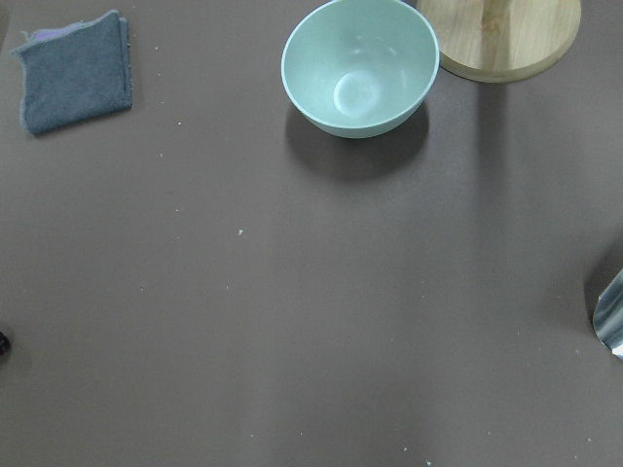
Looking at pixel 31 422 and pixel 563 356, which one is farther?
pixel 31 422

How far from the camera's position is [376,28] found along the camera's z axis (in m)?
0.416

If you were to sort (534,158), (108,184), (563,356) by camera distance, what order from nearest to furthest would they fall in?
1. (563,356)
2. (534,158)
3. (108,184)

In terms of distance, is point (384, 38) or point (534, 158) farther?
point (384, 38)

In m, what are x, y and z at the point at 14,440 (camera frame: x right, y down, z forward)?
(-0.268, 0.187, 0.401)

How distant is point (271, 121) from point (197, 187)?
0.321 feet

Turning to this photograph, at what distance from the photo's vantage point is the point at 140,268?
426mm

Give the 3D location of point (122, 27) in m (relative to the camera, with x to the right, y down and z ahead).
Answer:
(-0.213, -0.229, 0.503)

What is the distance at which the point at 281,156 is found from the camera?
1.421ft

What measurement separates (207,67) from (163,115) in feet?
0.228

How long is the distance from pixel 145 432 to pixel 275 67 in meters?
0.364

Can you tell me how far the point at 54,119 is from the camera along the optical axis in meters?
0.478

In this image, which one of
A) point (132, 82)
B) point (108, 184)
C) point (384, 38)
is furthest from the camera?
point (132, 82)

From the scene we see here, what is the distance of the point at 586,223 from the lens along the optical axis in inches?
14.54

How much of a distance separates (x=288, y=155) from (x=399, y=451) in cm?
27.4

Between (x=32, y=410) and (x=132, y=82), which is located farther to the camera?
(x=132, y=82)

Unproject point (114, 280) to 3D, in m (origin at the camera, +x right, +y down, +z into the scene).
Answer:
(-0.188, 0.046, 0.427)

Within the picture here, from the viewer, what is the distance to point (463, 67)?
0.417 meters

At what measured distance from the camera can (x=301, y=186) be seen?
1.382 feet

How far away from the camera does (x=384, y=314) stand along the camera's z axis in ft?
1.238

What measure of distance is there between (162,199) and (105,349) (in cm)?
14.8

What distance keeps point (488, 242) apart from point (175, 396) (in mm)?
297

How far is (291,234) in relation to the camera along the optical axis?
1.345 feet
